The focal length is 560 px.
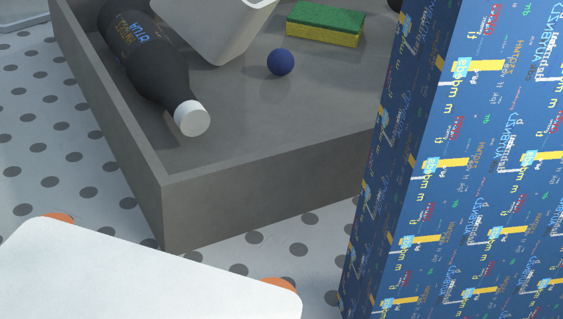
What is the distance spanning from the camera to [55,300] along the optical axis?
1.076 ft

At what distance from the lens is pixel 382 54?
28.74 inches

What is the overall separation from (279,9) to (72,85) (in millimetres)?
326

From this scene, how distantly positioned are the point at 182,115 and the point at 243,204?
0.12 metres

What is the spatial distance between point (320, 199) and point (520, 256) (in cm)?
18.6

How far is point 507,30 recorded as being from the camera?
0.24 metres

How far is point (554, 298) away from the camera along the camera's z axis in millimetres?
382

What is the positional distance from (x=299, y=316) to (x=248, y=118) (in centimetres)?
29.4

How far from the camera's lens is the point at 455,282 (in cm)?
34.5

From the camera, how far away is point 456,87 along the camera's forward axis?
0.819ft

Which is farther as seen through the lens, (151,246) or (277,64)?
(277,64)

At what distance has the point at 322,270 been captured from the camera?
441mm

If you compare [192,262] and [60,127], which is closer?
[192,262]

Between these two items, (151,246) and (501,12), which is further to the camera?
(151,246)

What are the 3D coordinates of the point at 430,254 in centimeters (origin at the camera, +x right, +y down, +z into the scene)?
(8.5, 5.4, 32.3)

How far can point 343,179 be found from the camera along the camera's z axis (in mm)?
490

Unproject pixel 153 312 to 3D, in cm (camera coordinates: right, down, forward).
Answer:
(-7.4, 8.8, 32.7)

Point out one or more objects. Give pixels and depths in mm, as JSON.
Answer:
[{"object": "sponge", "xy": [325, 24], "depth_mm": 727}, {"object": "ball", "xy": [280, 62], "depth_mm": 642}, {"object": "bottle", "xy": [151, 62], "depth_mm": 560}]
